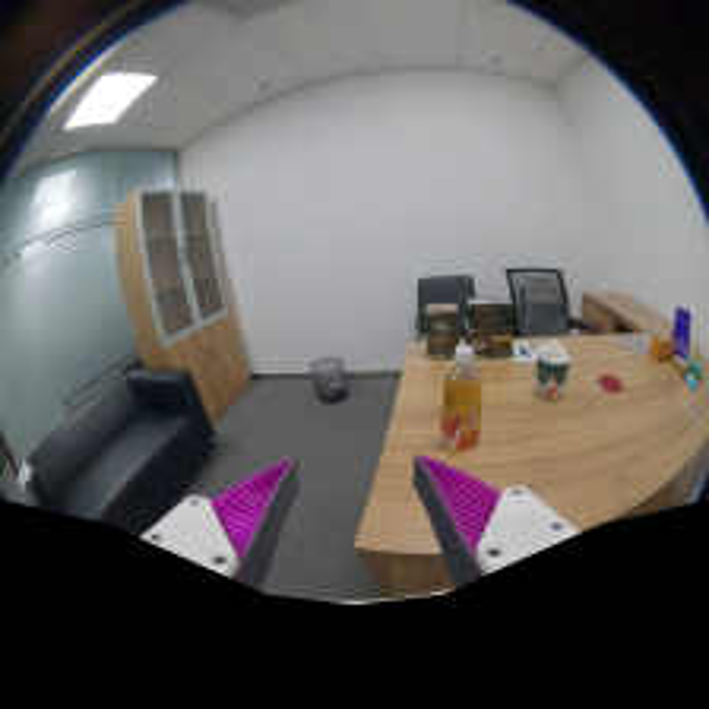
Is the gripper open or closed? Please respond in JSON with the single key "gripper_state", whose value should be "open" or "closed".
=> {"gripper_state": "open"}
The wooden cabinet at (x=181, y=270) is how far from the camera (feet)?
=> 5.1
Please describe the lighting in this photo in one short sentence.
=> The room is evenly lit, with a bright rectangular ceiling light visible at the upper left.
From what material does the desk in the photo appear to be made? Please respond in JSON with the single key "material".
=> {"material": "wood"}
